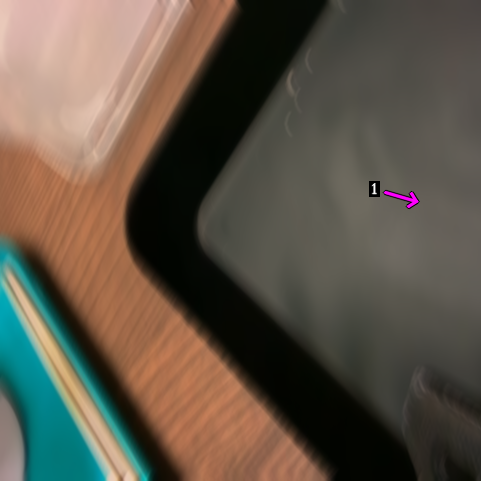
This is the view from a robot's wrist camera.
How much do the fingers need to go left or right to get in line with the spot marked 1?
Something like 82 mm right.
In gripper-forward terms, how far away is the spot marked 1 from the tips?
83 mm along the approach axis.
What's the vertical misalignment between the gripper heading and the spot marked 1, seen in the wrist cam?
Around 17 mm up, I think.
